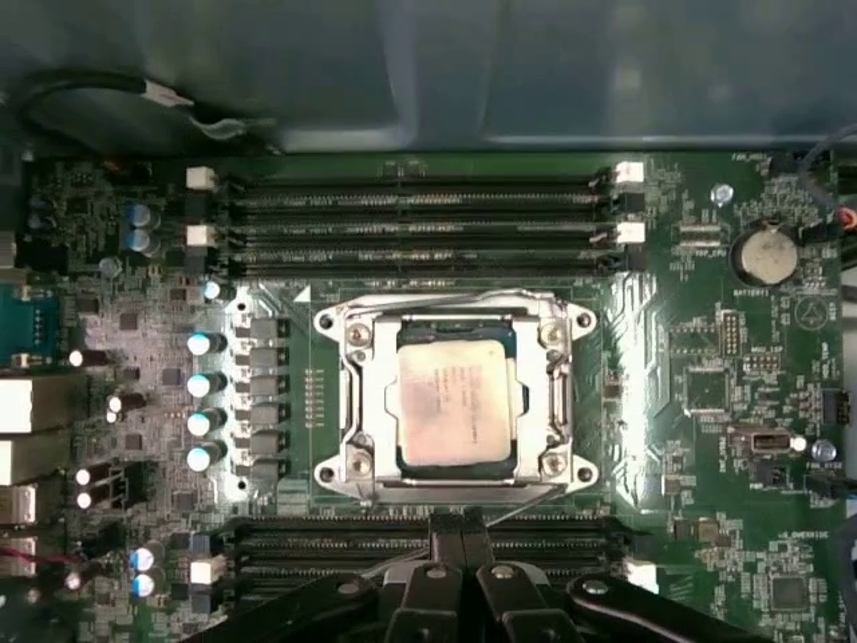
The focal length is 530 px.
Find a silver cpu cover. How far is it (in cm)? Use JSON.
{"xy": [445, 407], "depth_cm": 18.6}
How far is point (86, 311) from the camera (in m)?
0.197
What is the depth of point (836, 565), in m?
0.188
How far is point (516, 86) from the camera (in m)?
0.151
